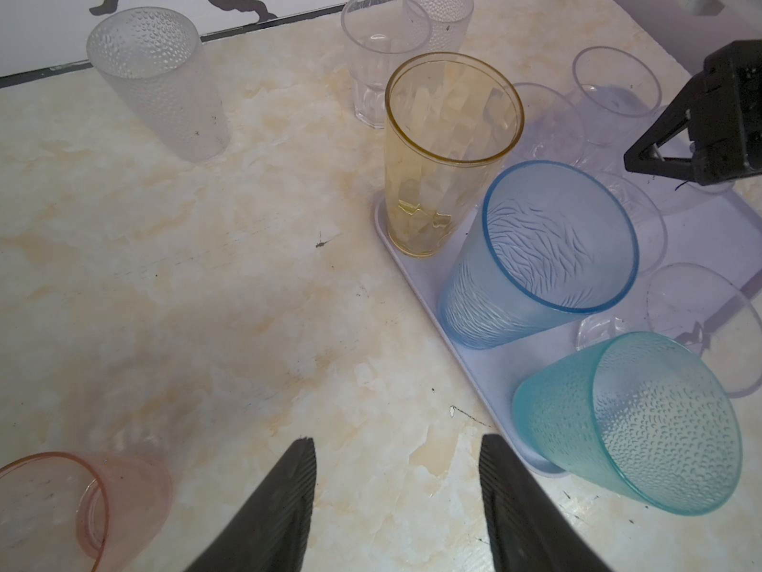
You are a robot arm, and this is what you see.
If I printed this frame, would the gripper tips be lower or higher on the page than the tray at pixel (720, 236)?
Lower.
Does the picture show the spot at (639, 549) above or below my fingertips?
Below.
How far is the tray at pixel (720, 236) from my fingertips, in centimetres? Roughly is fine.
About 45 centimeters.
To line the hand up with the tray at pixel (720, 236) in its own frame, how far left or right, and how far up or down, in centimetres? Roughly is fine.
36 centimeters right and 4 centimeters down.
